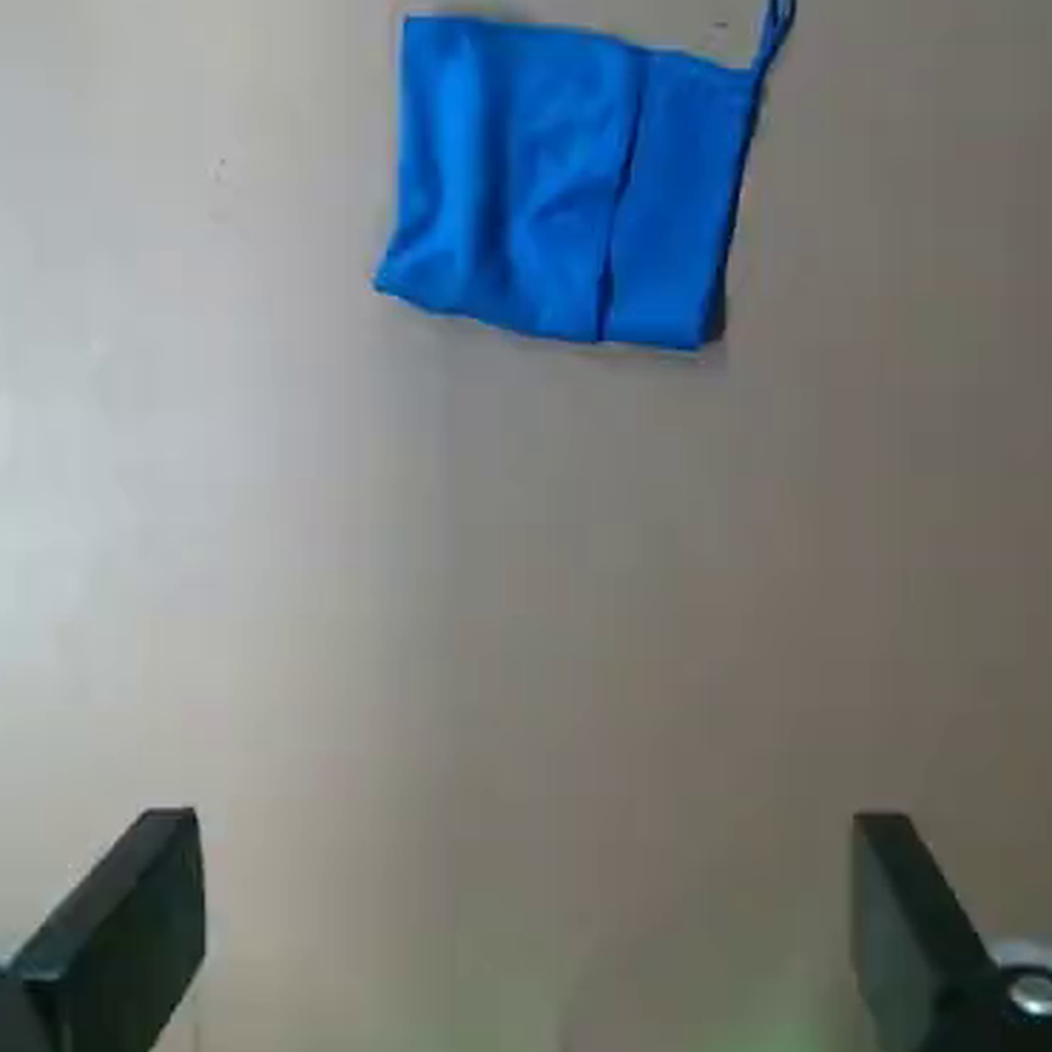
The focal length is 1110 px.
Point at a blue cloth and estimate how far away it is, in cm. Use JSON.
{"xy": [570, 183], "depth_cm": 54.9}
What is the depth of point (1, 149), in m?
0.56
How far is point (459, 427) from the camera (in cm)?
58.1
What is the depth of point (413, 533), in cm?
59.2
